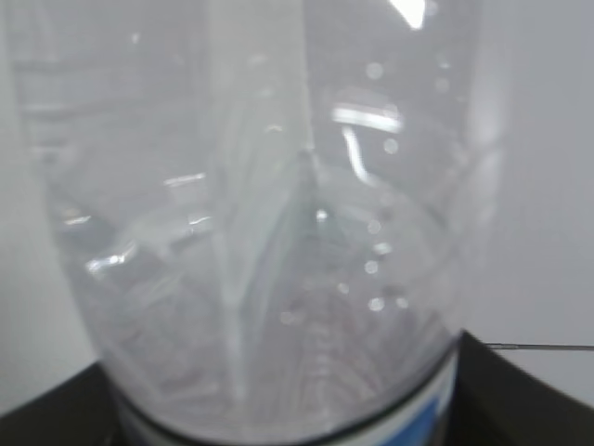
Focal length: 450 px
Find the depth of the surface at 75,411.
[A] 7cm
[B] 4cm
[A]
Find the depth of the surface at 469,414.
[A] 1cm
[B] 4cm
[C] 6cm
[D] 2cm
[C]
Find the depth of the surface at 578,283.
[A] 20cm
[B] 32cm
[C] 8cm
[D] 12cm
[B]
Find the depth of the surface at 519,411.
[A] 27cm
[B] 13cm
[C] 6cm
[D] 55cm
[C]
